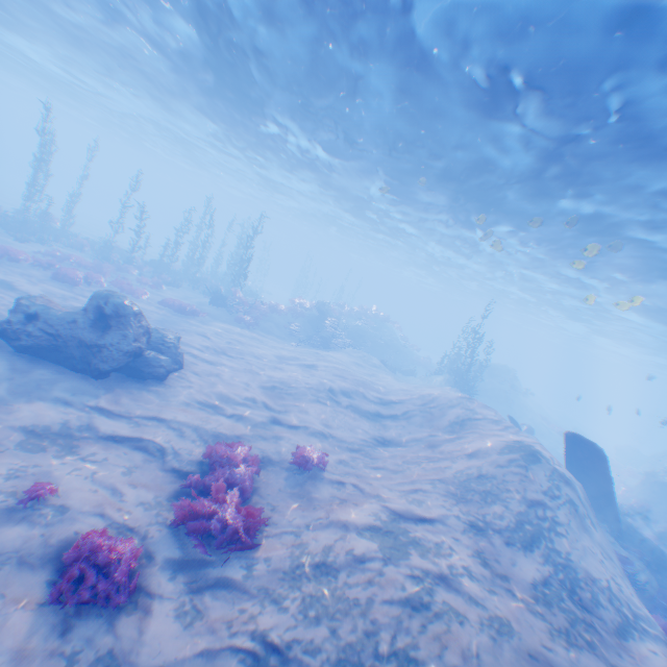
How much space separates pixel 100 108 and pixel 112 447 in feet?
148

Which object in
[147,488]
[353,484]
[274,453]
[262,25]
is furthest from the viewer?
[262,25]

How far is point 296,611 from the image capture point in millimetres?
5195

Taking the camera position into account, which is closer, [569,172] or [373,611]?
[373,611]

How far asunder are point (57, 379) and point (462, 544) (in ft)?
36.5

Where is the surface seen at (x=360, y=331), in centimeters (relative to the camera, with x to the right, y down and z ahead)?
(256, -15, 3209)

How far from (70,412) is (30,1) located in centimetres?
2391

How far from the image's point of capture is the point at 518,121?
36.1 ft

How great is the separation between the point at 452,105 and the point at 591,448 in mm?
13339

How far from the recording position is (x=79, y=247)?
2512 centimetres

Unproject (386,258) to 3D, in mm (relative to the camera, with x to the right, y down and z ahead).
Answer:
(9168, -12980, 58094)

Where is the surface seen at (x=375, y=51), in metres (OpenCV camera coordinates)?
(1.35, -9.00, 10.65)

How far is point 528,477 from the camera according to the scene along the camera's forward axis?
910 centimetres

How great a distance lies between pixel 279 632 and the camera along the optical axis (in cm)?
488

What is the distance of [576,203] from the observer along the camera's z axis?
567 inches

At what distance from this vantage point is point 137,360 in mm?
11141

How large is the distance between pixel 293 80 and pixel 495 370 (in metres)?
31.9

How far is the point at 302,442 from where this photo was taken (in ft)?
35.9

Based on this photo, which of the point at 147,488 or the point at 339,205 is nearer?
the point at 147,488

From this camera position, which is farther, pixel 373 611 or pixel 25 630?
pixel 373 611

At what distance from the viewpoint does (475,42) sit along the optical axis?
8773mm

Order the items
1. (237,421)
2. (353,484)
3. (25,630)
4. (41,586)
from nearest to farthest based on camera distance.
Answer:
(25,630) → (41,586) → (353,484) → (237,421)

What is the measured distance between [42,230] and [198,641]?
2943 centimetres
